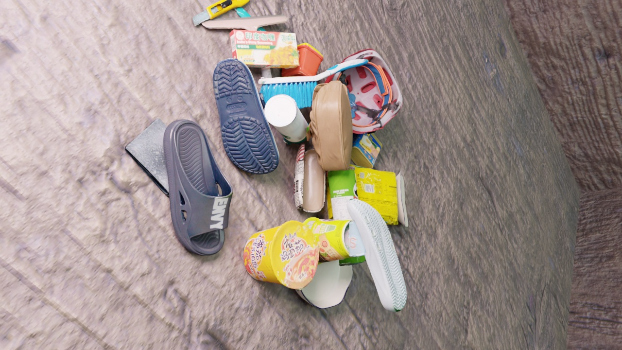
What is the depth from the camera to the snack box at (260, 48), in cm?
100.9
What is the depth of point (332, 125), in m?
0.98
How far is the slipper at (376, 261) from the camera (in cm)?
93.0
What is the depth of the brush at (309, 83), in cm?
106.5
